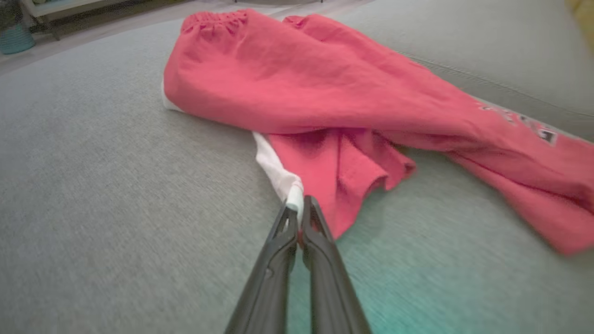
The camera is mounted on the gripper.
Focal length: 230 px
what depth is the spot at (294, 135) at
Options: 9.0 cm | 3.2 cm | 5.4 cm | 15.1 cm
15.1 cm

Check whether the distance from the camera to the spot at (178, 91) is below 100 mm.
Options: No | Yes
No

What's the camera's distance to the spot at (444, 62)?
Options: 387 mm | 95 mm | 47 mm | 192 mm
387 mm

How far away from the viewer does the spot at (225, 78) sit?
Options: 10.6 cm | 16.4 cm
16.4 cm

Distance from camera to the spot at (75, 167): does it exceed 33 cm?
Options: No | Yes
No

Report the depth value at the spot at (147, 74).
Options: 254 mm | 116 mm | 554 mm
254 mm

